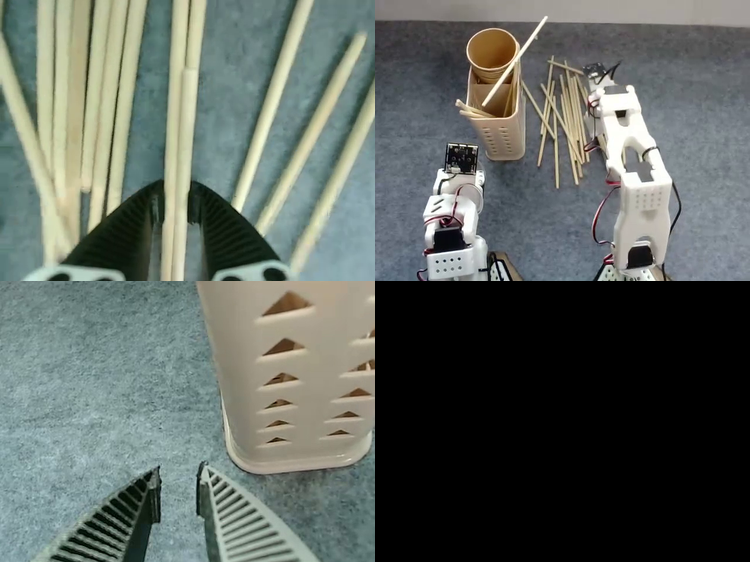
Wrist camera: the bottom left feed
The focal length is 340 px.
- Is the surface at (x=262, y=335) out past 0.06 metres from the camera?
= yes
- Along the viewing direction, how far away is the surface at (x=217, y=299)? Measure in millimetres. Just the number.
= 88
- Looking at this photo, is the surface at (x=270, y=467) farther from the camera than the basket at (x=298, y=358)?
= yes
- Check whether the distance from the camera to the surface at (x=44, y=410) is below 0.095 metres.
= no
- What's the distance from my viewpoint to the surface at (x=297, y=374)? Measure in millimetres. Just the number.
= 112
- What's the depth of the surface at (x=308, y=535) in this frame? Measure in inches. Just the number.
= 6.4
